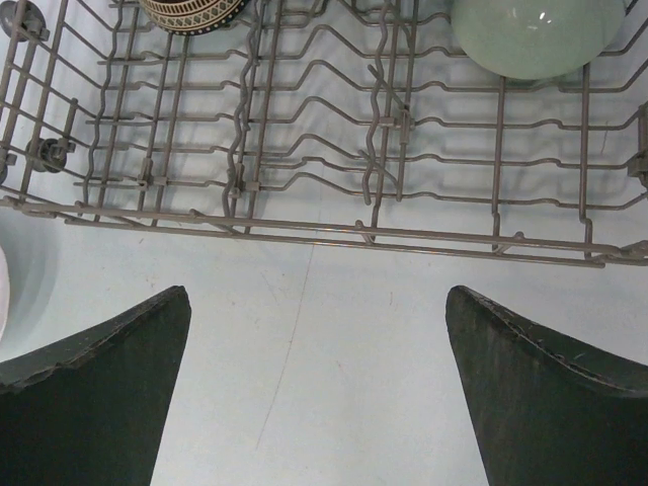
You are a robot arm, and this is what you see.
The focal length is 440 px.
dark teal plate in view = no
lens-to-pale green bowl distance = 0.314 metres
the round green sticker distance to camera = not in this picture
